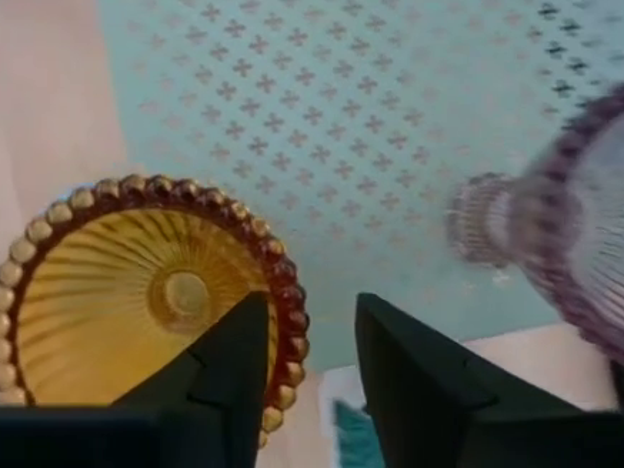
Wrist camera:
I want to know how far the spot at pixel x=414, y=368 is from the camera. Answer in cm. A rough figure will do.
The spot at pixel x=414, y=368 sits about 7 cm away.
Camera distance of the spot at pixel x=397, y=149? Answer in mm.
It's 333 mm away.
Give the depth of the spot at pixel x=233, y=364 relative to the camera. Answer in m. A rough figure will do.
Close to 0.07 m.
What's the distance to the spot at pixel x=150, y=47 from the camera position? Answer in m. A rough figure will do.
Looks like 0.31 m.
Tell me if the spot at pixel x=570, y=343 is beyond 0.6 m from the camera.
no
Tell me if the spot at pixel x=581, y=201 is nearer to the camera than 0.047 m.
no
